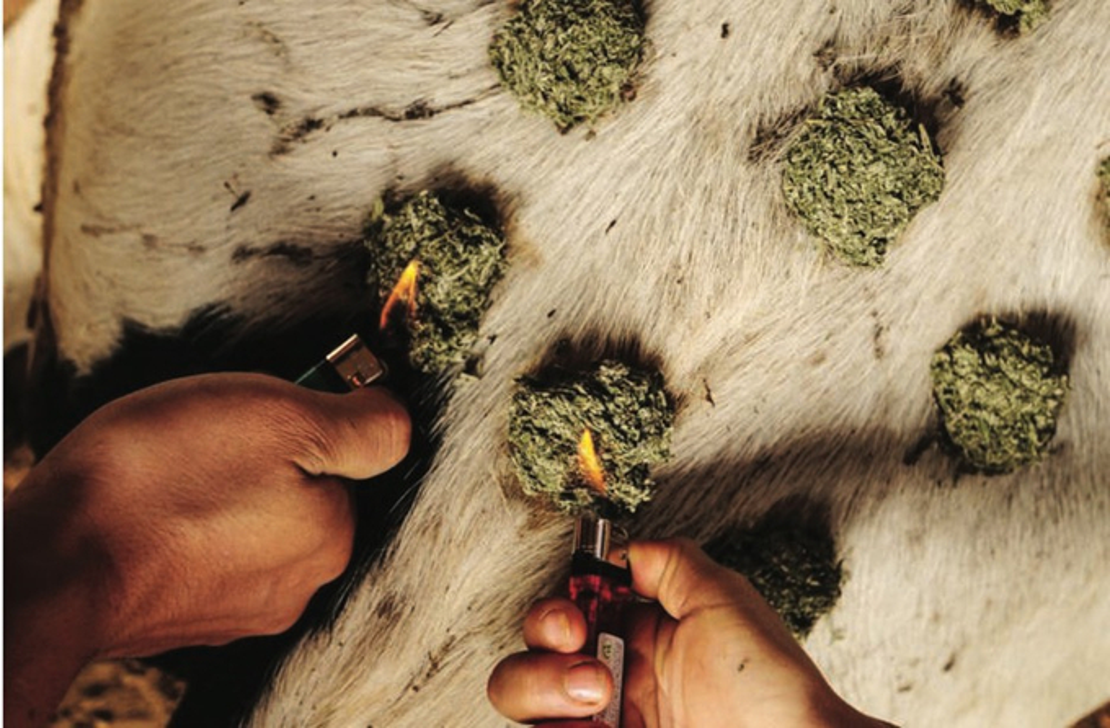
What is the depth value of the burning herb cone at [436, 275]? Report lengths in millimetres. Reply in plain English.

Roughly 444 millimetres.

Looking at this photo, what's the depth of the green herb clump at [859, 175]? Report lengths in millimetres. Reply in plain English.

Maybe 440 millimetres.

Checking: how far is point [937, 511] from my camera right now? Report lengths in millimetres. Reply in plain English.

Somewhere near 492 millimetres.

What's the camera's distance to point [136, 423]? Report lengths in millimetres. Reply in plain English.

About 416 millimetres.

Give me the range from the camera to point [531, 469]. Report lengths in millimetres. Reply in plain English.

Around 447 millimetres.

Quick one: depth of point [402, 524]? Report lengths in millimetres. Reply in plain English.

Looks like 465 millimetres.

